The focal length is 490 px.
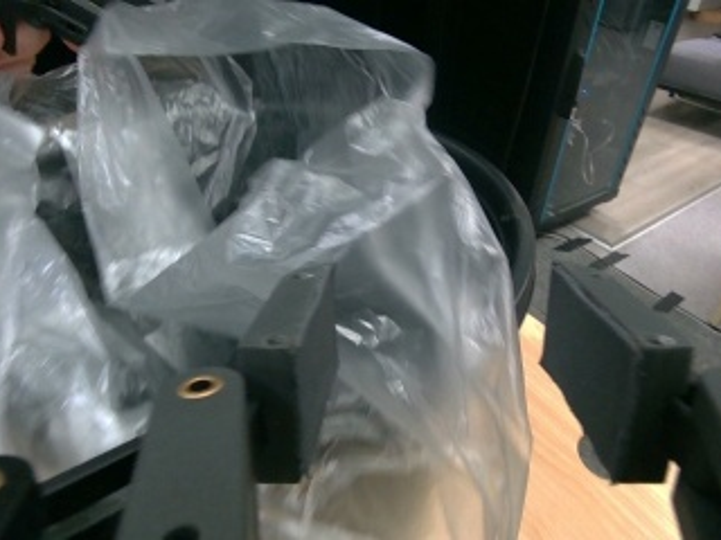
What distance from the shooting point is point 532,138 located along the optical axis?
1.479 meters

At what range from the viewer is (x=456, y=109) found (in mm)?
1564

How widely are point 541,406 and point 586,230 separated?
1.626 m

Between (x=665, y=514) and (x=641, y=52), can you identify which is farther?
(x=641, y=52)

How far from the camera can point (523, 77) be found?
1.352m

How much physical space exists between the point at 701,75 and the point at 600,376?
3.420 m

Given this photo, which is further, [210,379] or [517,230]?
[517,230]

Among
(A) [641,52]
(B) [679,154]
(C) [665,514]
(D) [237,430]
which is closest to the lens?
(D) [237,430]

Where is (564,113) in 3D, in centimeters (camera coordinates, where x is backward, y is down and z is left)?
(-143.9, -47.7, -62.2)

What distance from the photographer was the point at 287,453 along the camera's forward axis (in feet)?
0.257

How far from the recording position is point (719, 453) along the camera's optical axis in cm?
5.7

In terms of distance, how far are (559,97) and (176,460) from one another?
155.1 cm

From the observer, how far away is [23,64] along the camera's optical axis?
324mm

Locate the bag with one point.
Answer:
(264, 145)

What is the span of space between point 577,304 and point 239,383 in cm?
6.1

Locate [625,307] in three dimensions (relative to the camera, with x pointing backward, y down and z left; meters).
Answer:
(-0.081, 0.006, -0.046)

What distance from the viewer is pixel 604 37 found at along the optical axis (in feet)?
4.669

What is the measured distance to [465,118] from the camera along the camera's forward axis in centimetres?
155.6
